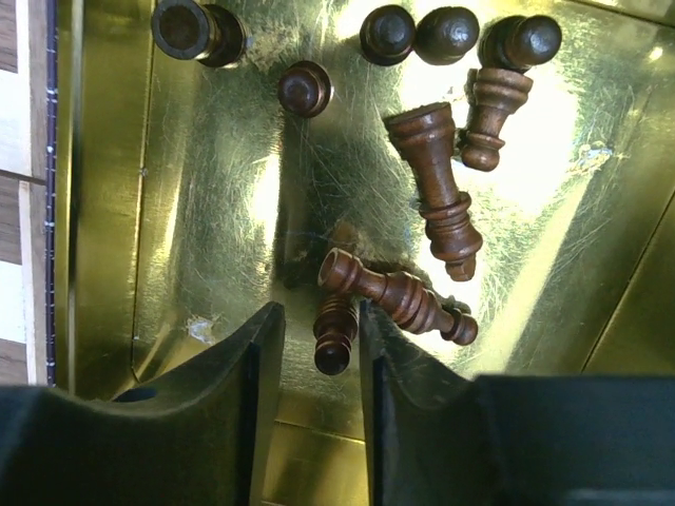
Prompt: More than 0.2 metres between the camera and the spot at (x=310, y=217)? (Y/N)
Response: N

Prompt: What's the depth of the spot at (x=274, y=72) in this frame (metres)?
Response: about 0.136 metres

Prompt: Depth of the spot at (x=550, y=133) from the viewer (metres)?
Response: about 0.140 metres

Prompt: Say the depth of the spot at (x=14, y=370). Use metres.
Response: about 0.157 metres

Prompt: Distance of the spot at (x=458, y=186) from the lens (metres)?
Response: about 0.147 metres

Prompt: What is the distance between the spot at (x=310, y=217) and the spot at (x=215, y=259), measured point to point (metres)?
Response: about 0.037 metres

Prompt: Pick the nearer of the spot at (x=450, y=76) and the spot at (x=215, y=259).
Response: the spot at (x=450, y=76)

